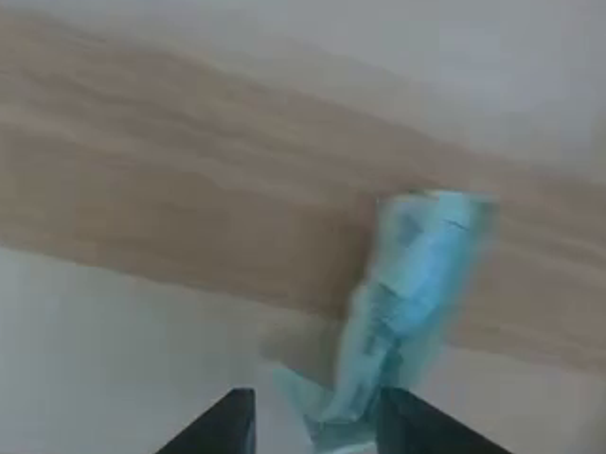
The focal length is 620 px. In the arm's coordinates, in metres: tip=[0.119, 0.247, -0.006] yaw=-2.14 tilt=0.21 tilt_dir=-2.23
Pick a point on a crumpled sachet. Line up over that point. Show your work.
Crumpled sachet: at (319, 415)
Where the gripper would land: (305, 384)
Error right in the image ≈ 0.002 m
Error up in the image ≈ -0.005 m
Image right, in the arm's axes = (cos(yaw), sin(yaw)) = (cos(-2.14), sin(-2.14)) = (-0.539, -0.842)
Image up, in the arm's axes = (-sin(yaw), cos(yaw)) = (0.842, -0.539)
Move = error right * image right + error up * image up = 0.002 * (-0.539, -0.842) + (-0.005) * (0.842, -0.539) = (-0.005, 0.001) m
New position = tip + move = (0.119, 0.247) + (-0.005, 0.001) = (0.114, 0.248) m
Length of the move = sqrt((-0.005)^2 + 0.001^2) = 0.005 m
Lined up already (within 0.02 m)? 0.005 < 0.02, so yes
